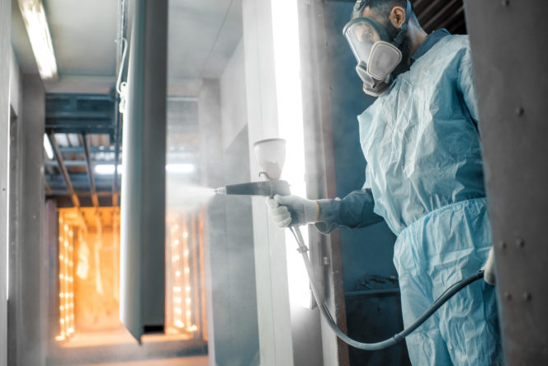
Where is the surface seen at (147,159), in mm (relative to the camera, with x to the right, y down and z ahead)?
(-160, -29, 638)

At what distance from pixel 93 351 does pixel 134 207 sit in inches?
269

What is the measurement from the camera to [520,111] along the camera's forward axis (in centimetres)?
71

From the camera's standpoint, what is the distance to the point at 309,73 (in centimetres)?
217

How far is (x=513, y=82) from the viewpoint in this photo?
2.35 ft

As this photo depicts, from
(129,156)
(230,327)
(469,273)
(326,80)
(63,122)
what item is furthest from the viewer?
(63,122)

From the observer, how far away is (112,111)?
17.8ft

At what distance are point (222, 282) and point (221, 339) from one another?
0.48m

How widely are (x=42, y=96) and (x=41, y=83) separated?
113 millimetres

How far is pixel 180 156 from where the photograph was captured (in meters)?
6.34

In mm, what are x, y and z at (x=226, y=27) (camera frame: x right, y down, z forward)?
(-351, -1151, 3736)

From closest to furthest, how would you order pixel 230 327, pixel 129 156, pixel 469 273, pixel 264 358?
pixel 129 156 → pixel 469 273 → pixel 264 358 → pixel 230 327

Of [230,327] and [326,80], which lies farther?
[230,327]

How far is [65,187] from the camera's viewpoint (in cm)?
801

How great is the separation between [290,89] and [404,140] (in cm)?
90

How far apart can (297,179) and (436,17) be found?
200 cm

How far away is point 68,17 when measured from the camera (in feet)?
12.4

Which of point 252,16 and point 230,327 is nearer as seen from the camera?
point 252,16

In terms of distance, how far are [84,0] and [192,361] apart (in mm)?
4226

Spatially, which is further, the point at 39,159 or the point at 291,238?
the point at 39,159

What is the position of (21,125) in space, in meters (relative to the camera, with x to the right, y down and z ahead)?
(-2.15, -0.49, 4.34)

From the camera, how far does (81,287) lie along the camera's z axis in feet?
32.9

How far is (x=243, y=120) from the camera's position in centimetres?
383
